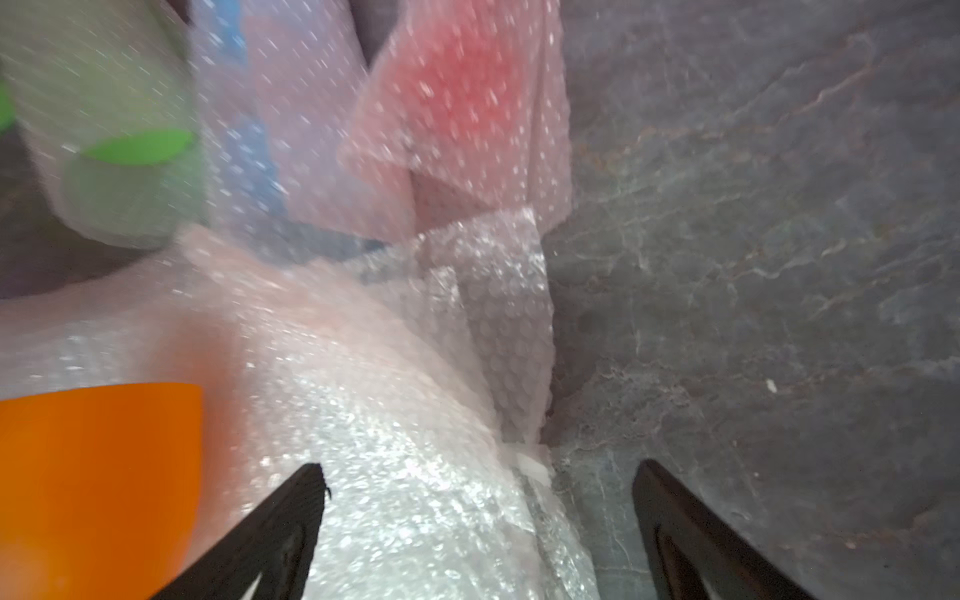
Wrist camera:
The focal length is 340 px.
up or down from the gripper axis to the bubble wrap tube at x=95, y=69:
up
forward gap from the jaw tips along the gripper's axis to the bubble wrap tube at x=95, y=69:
15.0 centimetres
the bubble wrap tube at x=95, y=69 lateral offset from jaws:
left by 20.8 centimetres
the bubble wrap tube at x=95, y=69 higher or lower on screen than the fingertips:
higher
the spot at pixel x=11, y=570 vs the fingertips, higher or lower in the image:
lower
